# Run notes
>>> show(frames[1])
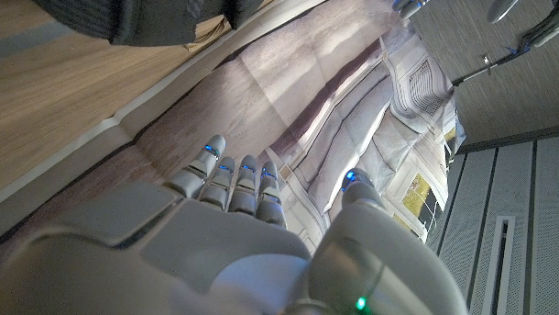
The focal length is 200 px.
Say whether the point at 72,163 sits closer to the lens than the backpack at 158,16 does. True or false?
False
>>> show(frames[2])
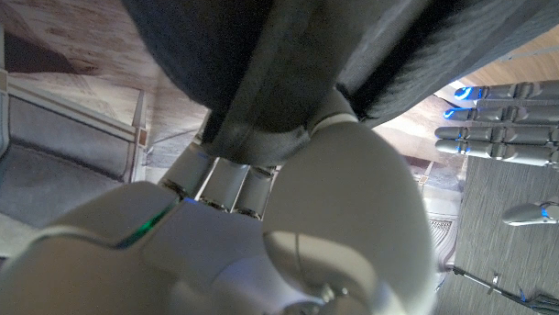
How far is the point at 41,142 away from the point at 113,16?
Approx. 19.1 cm
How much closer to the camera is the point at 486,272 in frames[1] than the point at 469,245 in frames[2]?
38.2 cm
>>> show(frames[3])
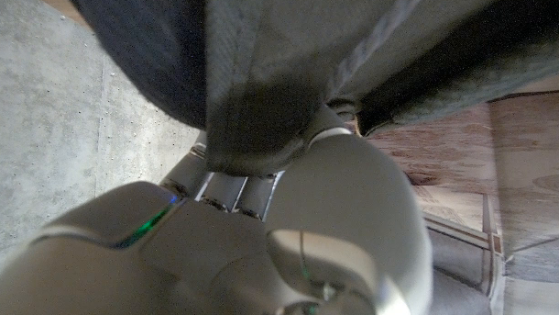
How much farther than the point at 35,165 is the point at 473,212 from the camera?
Approx. 5.7 cm
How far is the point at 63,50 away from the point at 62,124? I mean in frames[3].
Approx. 9.3 cm
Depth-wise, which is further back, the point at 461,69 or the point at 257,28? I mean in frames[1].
The point at 461,69
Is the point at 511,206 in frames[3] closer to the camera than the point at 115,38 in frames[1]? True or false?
False
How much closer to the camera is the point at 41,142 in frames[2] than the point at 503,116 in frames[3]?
5.3 cm
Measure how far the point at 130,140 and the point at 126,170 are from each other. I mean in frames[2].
Approx. 3.9 cm
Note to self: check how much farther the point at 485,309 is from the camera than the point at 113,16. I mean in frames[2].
Approx. 113.4 cm
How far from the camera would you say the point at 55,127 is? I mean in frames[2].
Approx. 27.0 cm
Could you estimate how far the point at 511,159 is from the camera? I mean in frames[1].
Approx. 162.0 cm
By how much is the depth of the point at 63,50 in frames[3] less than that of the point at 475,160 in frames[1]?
155.6 cm
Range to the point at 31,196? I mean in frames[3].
Approx. 24.4 cm
